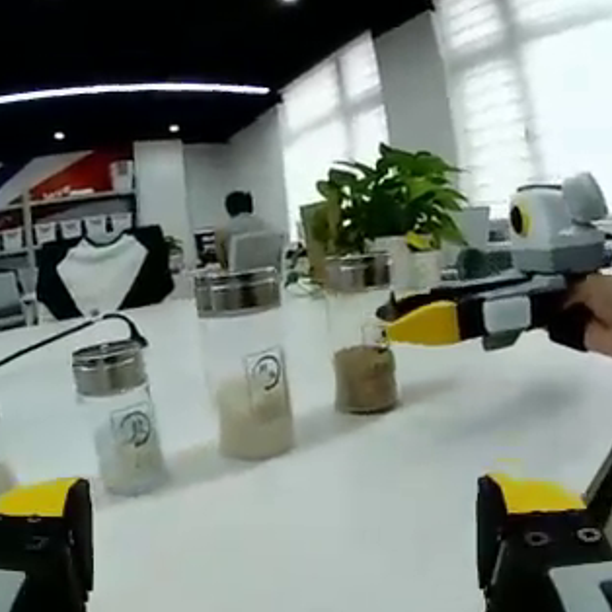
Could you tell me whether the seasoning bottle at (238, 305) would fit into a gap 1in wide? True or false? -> False
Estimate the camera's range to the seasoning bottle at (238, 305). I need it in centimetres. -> About 24.4cm
